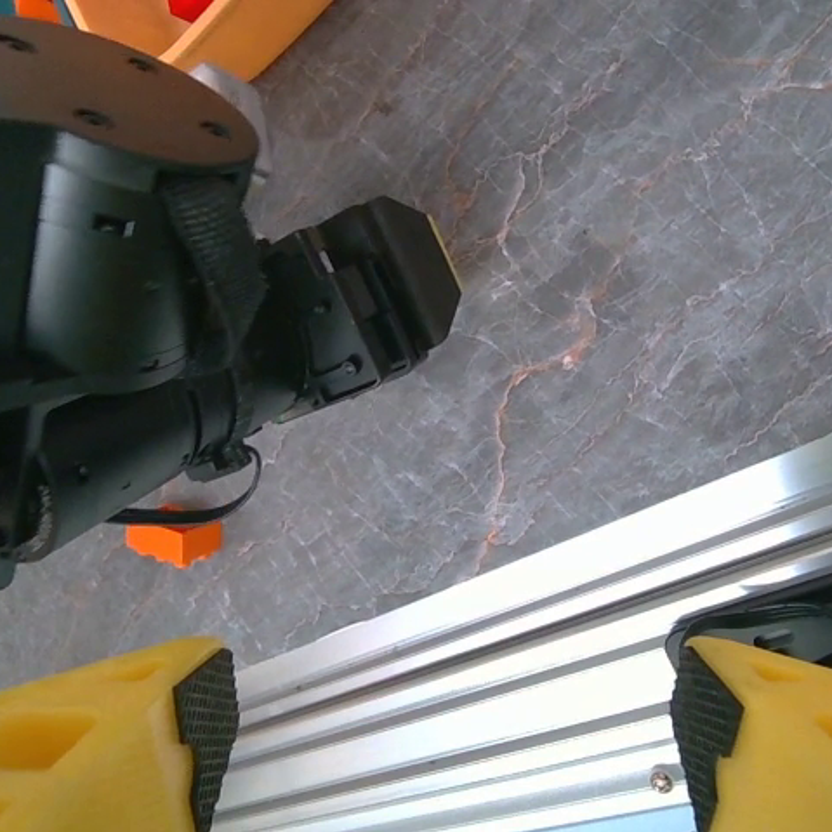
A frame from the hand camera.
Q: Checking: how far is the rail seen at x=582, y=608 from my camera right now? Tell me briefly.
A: Close to 32.2 centimeters.
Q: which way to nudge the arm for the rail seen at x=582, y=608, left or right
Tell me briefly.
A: Looks like right.
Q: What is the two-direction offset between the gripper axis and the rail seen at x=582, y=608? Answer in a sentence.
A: Go 6.3 centimeters right and 15.3 centimeters down.
